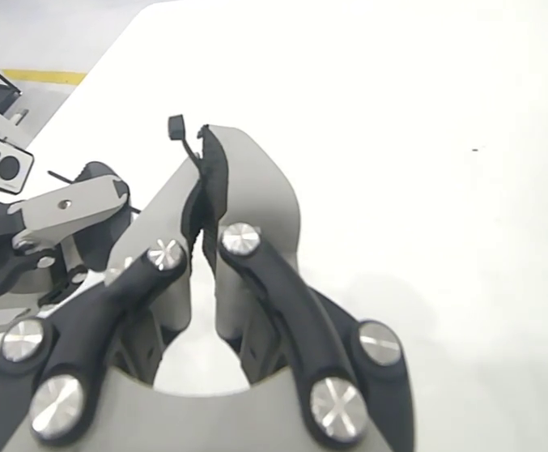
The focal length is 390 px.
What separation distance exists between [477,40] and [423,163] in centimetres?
12.9

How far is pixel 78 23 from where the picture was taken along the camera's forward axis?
2140 mm

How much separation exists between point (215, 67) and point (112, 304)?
0.42 metres

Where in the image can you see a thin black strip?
(61, 175)

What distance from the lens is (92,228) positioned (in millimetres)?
166

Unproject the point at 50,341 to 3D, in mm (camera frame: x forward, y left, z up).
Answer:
(68, 42, -22)

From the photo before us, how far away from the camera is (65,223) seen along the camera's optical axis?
15.3cm

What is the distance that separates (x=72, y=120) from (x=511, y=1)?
0.54m

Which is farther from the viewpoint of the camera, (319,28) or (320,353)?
(319,28)

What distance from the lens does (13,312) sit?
168 mm

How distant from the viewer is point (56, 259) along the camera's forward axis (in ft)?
0.56

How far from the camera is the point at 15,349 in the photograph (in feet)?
0.21

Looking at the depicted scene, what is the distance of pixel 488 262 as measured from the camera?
260 mm

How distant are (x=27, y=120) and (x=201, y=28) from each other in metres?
1.85

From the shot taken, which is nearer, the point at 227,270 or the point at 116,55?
the point at 227,270

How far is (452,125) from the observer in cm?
30.2

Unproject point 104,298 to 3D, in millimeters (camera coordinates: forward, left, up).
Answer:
(75, 35, -15)

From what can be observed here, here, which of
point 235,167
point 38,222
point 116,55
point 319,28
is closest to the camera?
point 235,167
